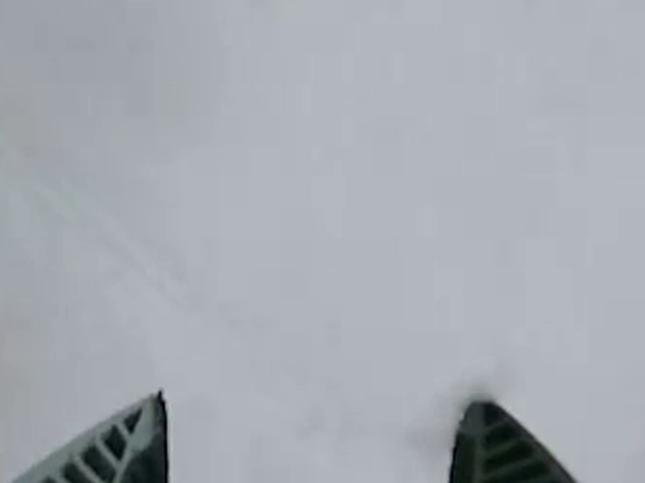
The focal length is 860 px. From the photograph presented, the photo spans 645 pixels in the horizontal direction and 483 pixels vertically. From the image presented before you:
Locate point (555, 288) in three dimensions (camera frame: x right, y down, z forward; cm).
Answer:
(6.7, 1.4, 26.3)

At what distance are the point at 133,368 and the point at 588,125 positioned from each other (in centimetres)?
15.4

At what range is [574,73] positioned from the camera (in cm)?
27.6

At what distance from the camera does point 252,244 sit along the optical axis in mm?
256

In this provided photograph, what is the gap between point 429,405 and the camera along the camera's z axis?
25.2 cm

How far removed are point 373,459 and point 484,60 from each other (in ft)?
0.410

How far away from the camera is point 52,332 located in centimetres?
24.5

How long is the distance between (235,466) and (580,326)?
0.353 feet

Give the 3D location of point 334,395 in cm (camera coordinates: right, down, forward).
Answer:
(0.4, 4.4, 25.0)

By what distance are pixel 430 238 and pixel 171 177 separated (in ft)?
0.260

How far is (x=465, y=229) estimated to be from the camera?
0.263 meters

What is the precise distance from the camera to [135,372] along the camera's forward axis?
0.245 m

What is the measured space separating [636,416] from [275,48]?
0.150 m

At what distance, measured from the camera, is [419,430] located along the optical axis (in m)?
0.251

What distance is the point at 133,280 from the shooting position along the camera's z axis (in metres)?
0.251

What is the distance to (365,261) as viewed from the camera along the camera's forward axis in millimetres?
259

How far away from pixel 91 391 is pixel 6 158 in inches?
2.96

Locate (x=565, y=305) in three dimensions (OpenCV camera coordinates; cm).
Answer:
(7.0, 1.9, 26.2)
